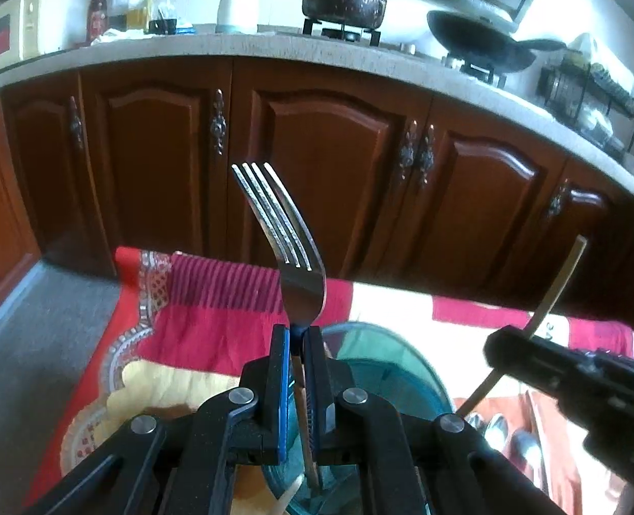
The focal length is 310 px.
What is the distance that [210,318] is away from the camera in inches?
12.20

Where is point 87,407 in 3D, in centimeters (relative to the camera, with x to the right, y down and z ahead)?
(-22.1, 14.8, 21.9)

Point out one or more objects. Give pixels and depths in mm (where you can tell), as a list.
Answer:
- teal holder (405, 386): 185 mm
- fork (283, 233)

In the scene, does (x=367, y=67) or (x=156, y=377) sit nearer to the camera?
(x=156, y=377)

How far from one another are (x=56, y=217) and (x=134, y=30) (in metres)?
0.64

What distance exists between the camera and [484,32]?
544mm

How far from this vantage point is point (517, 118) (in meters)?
0.52

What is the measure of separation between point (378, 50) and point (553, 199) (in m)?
0.57

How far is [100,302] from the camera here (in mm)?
878

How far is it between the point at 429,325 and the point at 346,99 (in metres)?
0.45

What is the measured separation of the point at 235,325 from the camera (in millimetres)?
308

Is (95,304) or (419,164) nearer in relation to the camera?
(419,164)

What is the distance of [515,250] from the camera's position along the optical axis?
0.74m

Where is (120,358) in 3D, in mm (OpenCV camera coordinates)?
(-205, 107, 272)

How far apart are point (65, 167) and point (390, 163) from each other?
2.799 ft

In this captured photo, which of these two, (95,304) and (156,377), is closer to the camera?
(156,377)

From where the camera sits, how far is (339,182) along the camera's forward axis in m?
0.67

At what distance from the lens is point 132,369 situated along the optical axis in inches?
10.45
